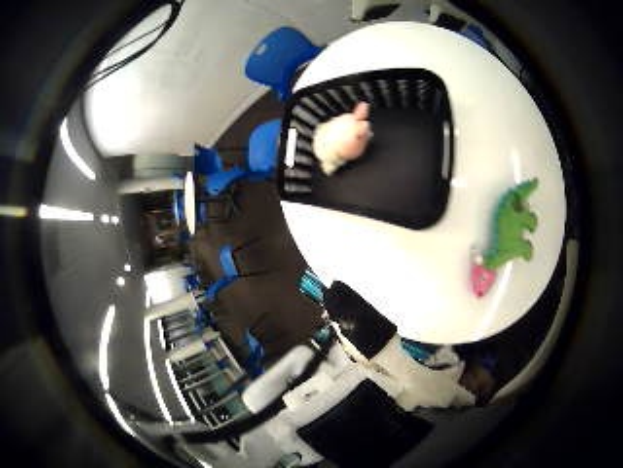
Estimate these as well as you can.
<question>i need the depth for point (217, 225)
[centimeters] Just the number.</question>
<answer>320</answer>
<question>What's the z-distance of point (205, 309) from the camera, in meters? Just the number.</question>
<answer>4.68</answer>
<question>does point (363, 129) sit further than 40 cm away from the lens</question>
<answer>no</answer>
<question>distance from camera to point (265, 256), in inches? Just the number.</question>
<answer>82</answer>
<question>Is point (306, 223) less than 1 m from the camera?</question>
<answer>yes</answer>
